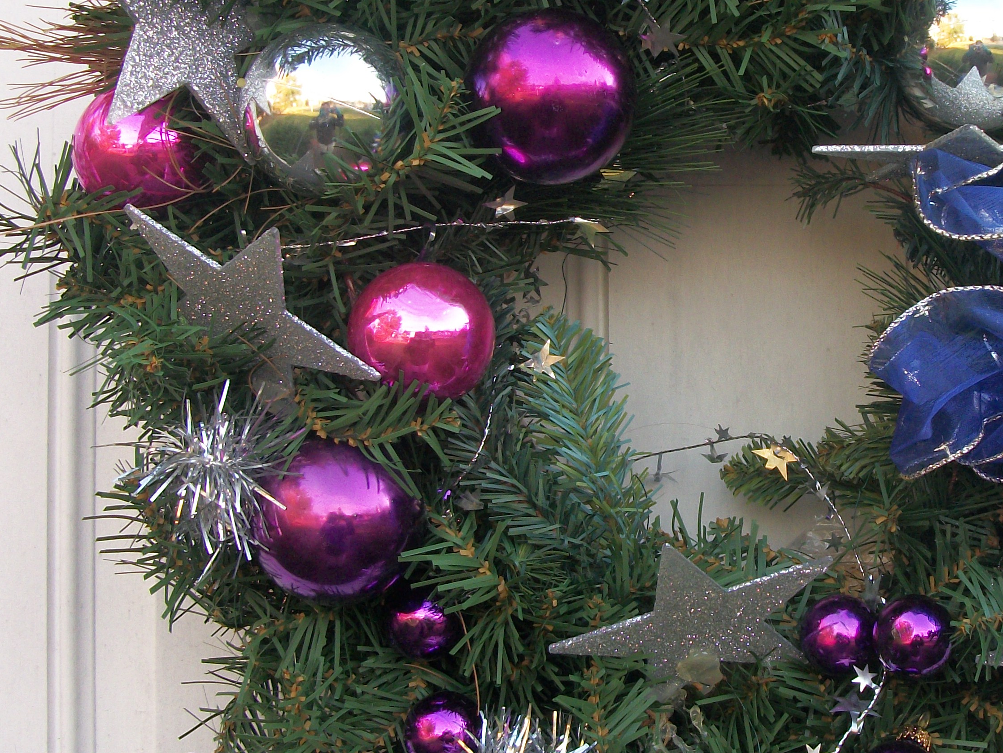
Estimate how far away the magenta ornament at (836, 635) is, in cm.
66.0
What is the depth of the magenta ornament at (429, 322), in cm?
68.5
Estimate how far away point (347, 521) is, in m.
0.637
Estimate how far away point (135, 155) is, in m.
0.675
